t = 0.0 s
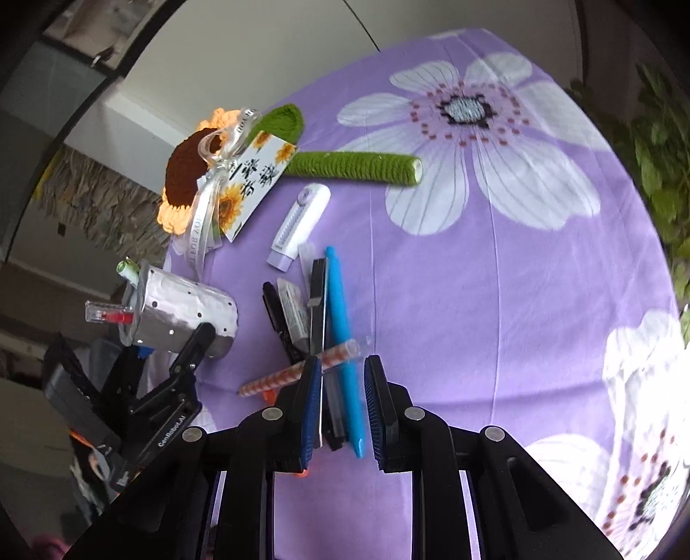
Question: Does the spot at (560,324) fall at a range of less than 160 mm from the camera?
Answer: yes

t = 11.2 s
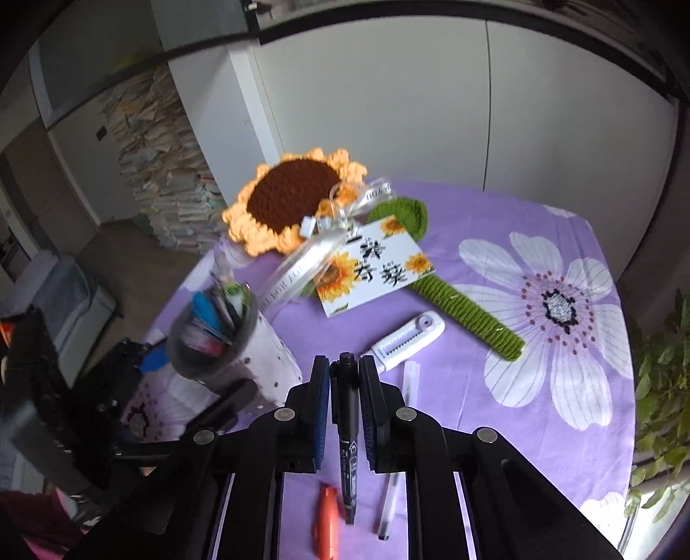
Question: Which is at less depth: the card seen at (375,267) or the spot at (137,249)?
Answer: the card seen at (375,267)

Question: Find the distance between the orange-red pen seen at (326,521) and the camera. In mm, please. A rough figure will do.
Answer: approx. 138 mm

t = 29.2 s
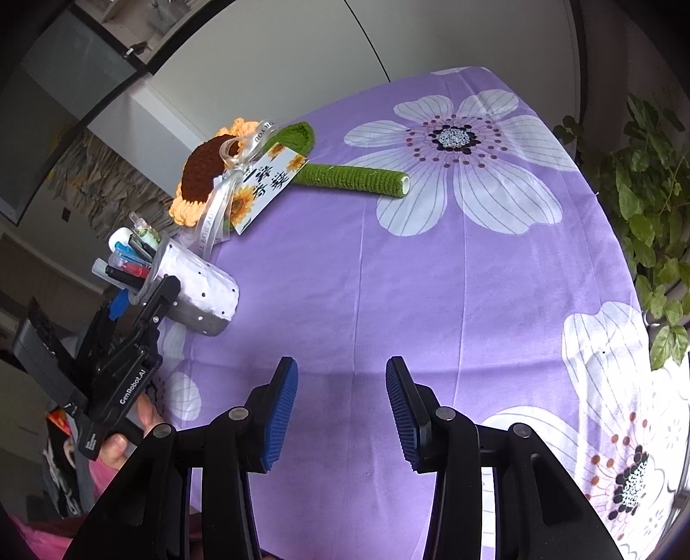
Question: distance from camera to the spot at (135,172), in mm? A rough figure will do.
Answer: approx. 699 mm

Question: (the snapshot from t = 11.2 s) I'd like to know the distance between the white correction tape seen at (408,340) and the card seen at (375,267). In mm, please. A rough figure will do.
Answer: approx. 77 mm

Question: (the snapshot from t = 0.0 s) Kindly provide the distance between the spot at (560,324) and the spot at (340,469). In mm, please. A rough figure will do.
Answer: approx. 157 mm

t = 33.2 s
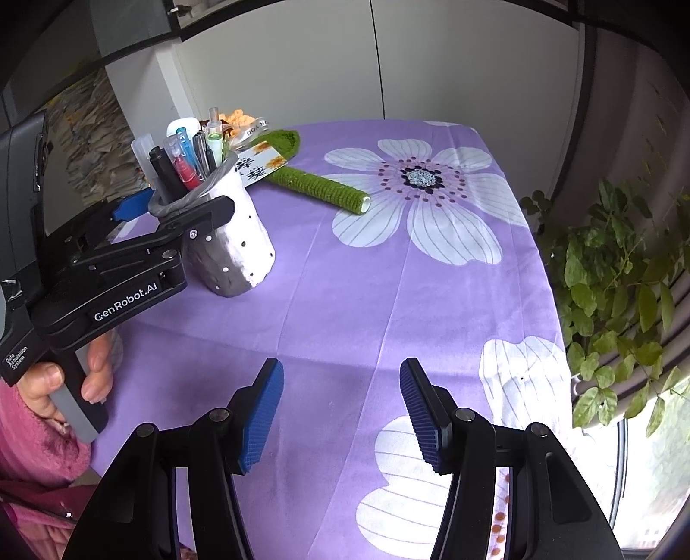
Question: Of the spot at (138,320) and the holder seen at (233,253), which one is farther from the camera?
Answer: the spot at (138,320)

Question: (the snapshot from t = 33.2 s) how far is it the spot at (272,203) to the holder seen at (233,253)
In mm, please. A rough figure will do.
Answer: approx. 120 mm

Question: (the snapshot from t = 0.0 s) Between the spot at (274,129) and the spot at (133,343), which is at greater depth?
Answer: the spot at (274,129)

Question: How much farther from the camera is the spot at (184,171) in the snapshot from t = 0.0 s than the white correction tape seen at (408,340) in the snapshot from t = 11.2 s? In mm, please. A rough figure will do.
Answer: 63 mm

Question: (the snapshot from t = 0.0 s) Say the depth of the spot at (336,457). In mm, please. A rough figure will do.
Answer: approx. 149 mm

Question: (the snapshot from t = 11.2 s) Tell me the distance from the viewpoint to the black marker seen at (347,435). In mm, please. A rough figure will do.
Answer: approx. 119 mm

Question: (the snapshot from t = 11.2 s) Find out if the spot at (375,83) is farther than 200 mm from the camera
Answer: yes

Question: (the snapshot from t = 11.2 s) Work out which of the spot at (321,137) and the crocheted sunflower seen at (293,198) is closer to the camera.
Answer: the crocheted sunflower seen at (293,198)

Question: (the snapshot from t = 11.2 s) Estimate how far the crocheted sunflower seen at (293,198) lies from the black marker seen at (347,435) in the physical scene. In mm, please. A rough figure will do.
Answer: approx. 267 mm

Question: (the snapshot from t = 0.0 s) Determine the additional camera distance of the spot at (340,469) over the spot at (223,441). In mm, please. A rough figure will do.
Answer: approx. 79 mm

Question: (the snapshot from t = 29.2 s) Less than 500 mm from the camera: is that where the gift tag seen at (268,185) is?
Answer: yes

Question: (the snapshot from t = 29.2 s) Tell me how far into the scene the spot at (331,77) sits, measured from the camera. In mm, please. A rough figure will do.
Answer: approx. 467 mm

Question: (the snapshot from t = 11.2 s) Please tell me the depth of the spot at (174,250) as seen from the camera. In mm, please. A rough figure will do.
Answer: approx. 1389 mm

